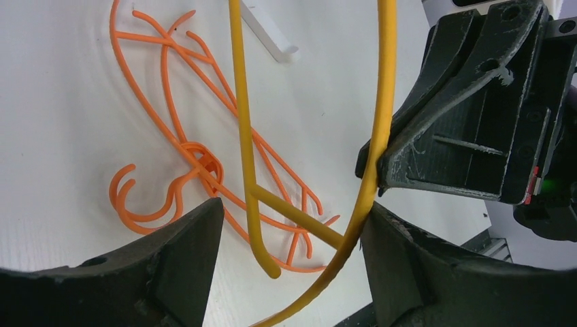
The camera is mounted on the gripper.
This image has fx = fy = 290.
At what distance from the camera does the point at x=490, y=116 appear in cm? Digits only.
=> 15.1
How far into the scene is the point at x=33, y=80, counting from the camera in cm? Digits only.
=> 27.2
camera to the point at x=206, y=232 distance pls
(in cm) Digits only.
=> 11.6
The point at x=174, y=88 from the point at x=361, y=166, distance in cm? Digits only.
=> 29.7
